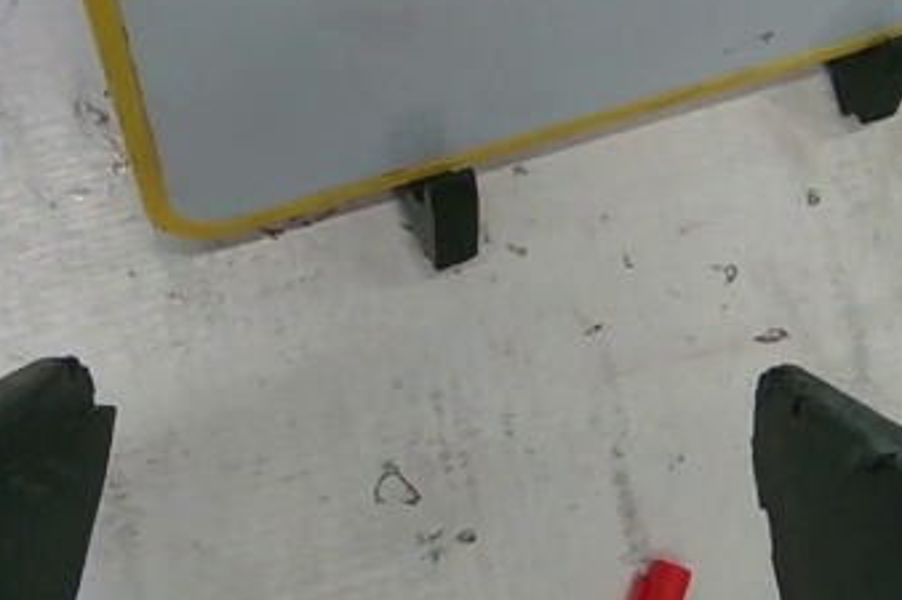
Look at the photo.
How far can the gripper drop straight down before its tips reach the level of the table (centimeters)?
16.7 centimetres
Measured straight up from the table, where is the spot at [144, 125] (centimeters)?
6.7 centimetres
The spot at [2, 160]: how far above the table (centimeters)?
0.0 centimetres
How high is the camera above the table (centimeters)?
31.4 centimetres
